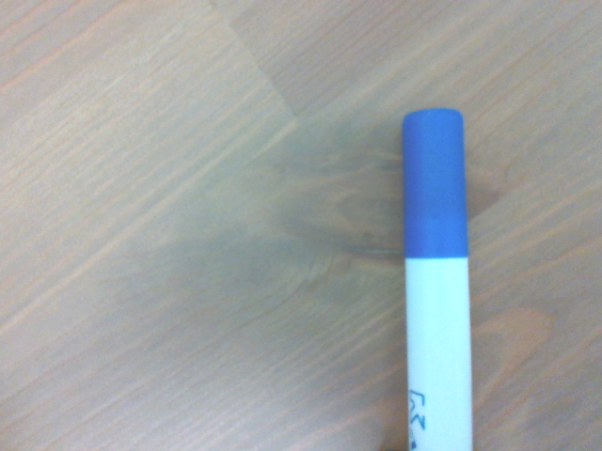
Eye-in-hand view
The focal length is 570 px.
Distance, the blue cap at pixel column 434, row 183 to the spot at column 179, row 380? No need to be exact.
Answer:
About 8 cm apart.
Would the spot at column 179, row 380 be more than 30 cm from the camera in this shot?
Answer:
no
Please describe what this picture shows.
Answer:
The picture shows a marker with a white body and a blue cap lying on a surface with a wood-grain appearance.
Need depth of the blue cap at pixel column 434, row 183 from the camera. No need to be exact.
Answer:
Close to 14 cm.
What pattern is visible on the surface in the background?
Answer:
The surface displays a wood-grain pattern with diagonal streaks.
